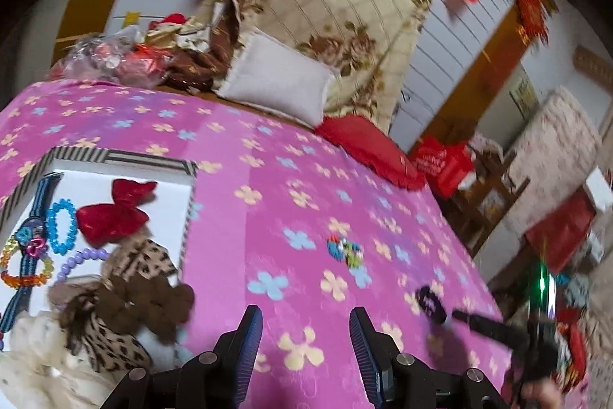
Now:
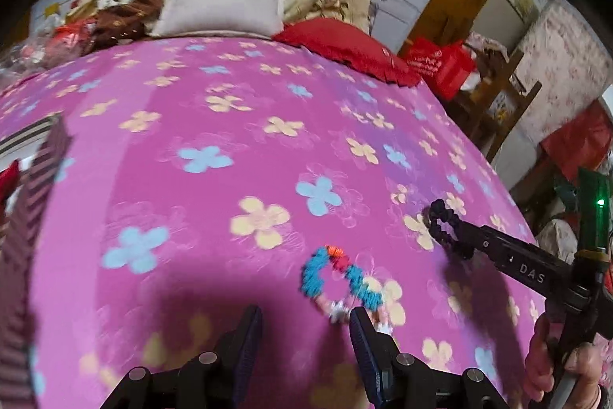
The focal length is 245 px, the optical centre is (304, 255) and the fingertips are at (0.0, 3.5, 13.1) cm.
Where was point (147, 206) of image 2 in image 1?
[271, 260]
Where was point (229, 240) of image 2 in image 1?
[320, 293]
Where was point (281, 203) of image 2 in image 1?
[343, 277]
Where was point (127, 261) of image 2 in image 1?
[265, 291]
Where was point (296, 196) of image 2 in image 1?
[349, 274]
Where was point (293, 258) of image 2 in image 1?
[350, 308]
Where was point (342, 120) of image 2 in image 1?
[371, 225]
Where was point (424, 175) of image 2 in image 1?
[418, 268]
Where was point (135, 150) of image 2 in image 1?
[253, 218]
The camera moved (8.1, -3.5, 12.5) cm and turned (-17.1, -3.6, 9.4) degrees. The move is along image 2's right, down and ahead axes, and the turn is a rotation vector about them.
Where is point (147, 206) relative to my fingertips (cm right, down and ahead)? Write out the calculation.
Same point in image 1: (271, 260)
Lens distortion: too large to triangulate
Depth ≈ 13.7 cm
Right of the camera ≈ -10.5 cm
Down from the camera ≈ -3.3 cm
From the fingertips = (right, down, depth) - fingertips = (-10.5, -3.3, 13.7) - (0.0, 3.5, 13.1) = (-10.5, -6.8, 0.6) cm
Between the fingers? no
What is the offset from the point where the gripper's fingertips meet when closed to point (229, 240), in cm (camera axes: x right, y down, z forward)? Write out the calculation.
Same point in image 1: (320, 293)
Lens distortion: small
Corrected for the turn = (320, 293) rotated by (17.1, 3.6, -9.4) degrees = (336, 215)
Parallax in x = 336 - 229 = 107 px
Pixels from centre = 336 - 304 = 32 px
Depth = (focal length × move right - pixels from centre × move ahead) / parallax = (245 × 8.1 - 32 × 12.5) / 107 = (1984.5 - 400) / 107 = 1584.5 / 107 = 14.8 cm
Right of the camera ≈ -4.7 cm
Down from the camera ≈ -0.9 cm
From the fingertips = (right, down, depth) - fingertips = (-4.7, -0.9, 14.8) - (0.0, 3.5, 13.1) = (-4.7, -4.4, 1.7) cm
Between the fingers? no
